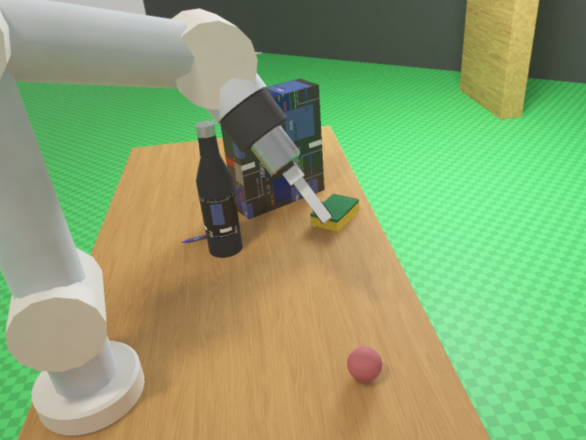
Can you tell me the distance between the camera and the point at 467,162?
2643mm

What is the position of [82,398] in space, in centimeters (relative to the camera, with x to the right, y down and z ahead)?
(-24.6, 20.8, 61.6)

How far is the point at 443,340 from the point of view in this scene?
1583 millimetres

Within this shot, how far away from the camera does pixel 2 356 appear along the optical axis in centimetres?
167.7

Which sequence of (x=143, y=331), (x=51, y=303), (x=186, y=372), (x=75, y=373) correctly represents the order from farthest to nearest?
(x=143, y=331), (x=186, y=372), (x=75, y=373), (x=51, y=303)

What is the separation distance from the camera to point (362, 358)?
2.057 feet

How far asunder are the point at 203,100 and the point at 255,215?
0.438m

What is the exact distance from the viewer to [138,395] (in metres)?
0.648

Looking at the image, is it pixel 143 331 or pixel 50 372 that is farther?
pixel 143 331

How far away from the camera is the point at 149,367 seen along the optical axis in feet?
2.294

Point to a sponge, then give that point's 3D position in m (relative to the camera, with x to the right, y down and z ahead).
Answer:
(339,211), at (0.085, -0.016, 0.968)

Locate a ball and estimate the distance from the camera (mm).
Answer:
[364,364], 624 mm

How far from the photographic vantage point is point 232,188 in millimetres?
869

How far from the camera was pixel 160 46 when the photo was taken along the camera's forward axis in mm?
551

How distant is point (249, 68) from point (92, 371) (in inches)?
15.47

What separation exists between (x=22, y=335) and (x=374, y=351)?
0.390 metres

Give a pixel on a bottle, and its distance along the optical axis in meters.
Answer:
(217, 195), 0.853 meters

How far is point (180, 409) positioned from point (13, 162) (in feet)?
1.118

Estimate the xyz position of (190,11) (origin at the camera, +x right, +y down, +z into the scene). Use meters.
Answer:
(-0.125, -0.255, 0.649)

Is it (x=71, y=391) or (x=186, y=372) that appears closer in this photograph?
(x=71, y=391)
